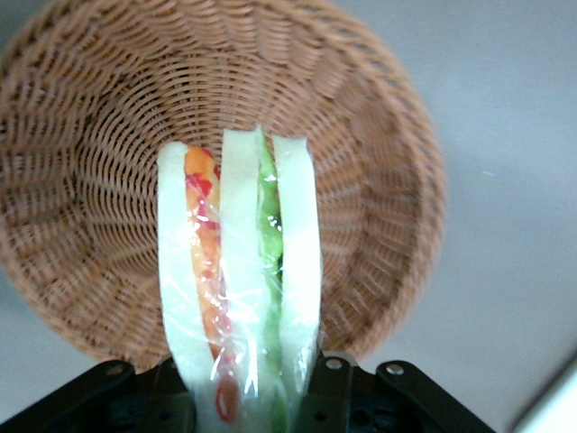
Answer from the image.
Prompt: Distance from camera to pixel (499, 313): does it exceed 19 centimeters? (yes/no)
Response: Yes.

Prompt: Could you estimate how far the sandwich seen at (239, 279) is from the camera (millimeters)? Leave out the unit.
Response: 103

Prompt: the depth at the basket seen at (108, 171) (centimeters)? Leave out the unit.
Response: 25.0

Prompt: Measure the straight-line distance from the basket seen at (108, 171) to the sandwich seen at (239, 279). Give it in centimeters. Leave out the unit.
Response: 19.5

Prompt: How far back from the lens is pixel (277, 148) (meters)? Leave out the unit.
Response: 0.114

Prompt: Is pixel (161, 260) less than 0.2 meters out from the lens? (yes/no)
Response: Yes.

